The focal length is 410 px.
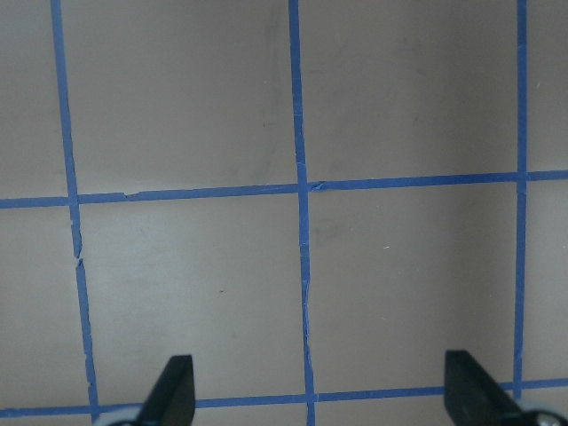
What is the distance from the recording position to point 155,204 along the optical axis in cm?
43.9

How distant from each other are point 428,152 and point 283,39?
191mm

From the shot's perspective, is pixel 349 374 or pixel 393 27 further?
pixel 349 374

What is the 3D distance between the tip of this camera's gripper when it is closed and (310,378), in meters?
0.329

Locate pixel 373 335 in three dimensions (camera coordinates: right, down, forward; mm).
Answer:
(98, 134, 459)

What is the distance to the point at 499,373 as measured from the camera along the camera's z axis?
466 millimetres

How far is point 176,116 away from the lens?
0.429m

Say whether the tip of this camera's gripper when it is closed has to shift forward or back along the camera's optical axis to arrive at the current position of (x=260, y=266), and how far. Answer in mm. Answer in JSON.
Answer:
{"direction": "forward", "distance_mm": 288}

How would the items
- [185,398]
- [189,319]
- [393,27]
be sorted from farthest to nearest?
[189,319], [393,27], [185,398]

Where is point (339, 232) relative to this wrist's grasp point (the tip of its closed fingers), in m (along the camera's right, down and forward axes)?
(0.046, -0.039, 0.285)

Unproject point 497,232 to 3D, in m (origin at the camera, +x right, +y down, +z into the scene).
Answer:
(0.231, 0.020, 0.448)

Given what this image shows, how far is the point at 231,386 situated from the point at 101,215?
9.30 inches

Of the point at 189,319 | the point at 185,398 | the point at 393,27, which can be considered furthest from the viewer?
the point at 189,319

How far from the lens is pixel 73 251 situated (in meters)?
0.443

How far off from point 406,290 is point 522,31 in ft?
0.971

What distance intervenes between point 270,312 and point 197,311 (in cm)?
8.0

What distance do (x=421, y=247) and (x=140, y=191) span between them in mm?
307

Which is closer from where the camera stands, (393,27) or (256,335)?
(393,27)

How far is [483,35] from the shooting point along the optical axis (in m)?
0.423

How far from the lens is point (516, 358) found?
0.464 m

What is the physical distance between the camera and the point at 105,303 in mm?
450

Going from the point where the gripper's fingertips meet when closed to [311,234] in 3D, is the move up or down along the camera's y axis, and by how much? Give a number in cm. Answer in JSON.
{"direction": "up", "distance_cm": 3.6}

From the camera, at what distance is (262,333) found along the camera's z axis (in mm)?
457

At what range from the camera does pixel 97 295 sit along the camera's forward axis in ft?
1.472

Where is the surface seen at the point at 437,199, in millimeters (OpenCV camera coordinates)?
(164, -16, 443)

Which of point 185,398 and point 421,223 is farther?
point 421,223

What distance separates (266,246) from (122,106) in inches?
8.24
